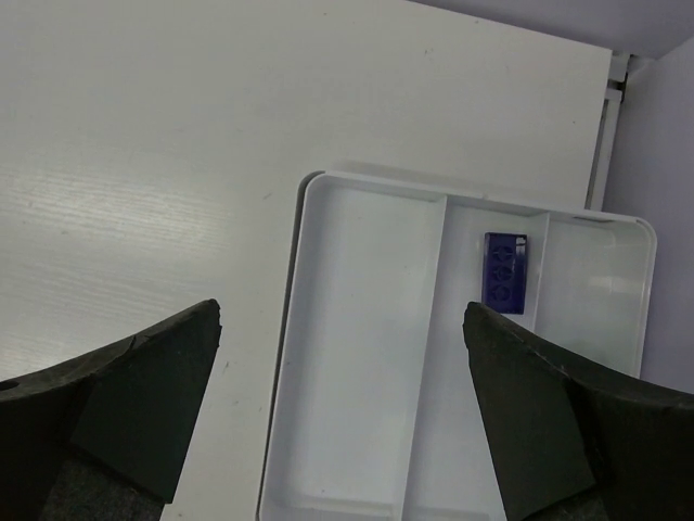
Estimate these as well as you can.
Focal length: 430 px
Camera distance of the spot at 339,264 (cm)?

34.3 centimeters

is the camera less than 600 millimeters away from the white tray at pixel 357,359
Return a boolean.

true

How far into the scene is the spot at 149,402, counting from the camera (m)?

0.100 meters

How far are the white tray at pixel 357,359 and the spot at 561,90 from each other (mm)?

282 millimeters

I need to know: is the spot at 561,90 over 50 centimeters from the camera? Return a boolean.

false

